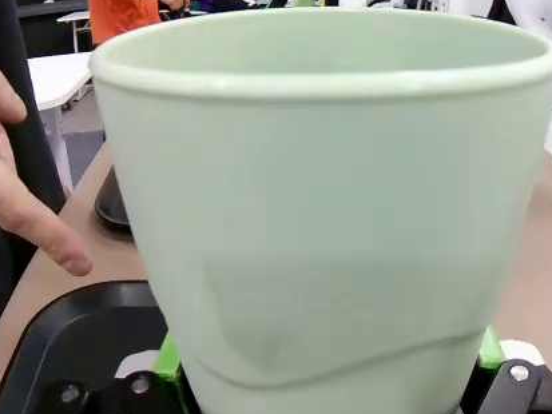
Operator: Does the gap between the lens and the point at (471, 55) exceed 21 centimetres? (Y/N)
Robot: N.
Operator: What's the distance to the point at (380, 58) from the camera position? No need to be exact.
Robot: Roughly 12 centimetres.
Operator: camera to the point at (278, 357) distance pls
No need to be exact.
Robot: Roughly 8 centimetres.
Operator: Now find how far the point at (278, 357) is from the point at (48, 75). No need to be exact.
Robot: Roughly 117 centimetres.
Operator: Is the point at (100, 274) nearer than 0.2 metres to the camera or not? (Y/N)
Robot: N.
